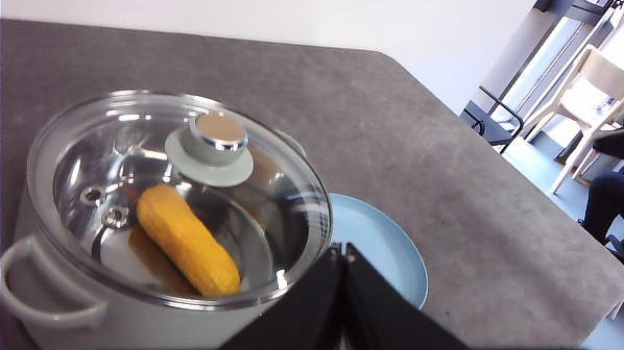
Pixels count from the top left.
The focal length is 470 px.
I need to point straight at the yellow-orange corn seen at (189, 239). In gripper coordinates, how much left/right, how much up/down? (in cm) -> left 12.9, then down 12.9
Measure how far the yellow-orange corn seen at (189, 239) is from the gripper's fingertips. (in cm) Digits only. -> 30.0
